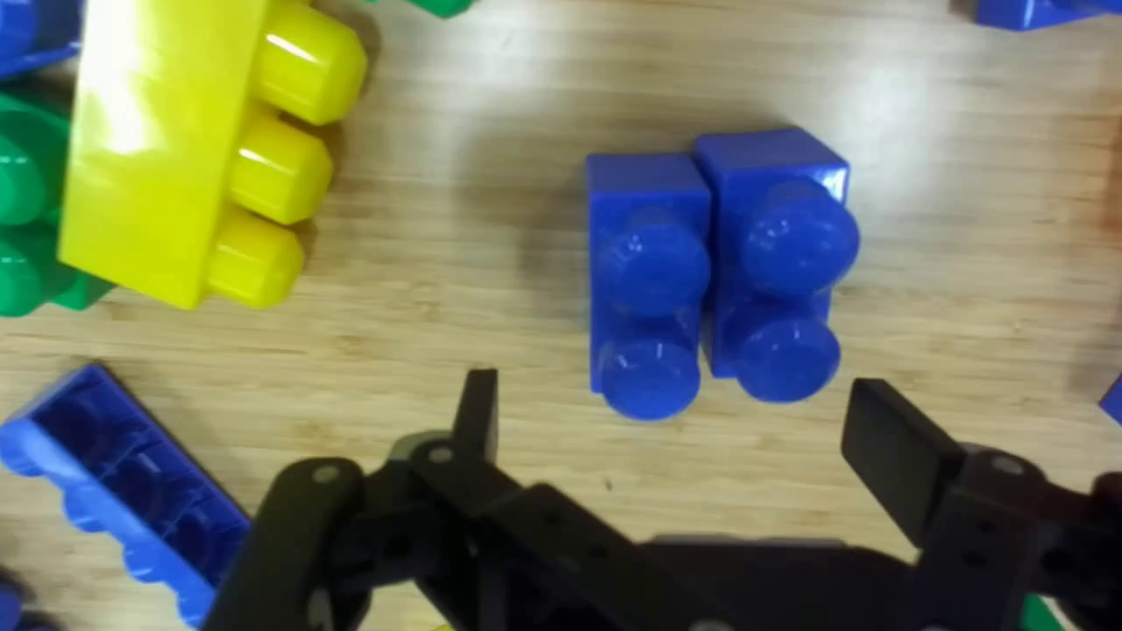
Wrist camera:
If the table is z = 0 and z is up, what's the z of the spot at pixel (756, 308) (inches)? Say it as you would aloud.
Two inches.

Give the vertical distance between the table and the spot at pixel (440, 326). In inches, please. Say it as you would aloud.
Zero inches.

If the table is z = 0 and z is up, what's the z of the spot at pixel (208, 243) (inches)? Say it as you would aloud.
One inch.

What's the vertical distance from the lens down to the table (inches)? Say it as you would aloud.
Eight inches.

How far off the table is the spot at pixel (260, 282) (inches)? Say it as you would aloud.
One inch.

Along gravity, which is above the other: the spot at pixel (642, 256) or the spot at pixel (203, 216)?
The spot at pixel (642, 256).

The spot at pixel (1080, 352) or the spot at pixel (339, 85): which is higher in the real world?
The spot at pixel (339, 85).

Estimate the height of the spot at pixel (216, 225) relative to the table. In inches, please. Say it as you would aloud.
One inch.

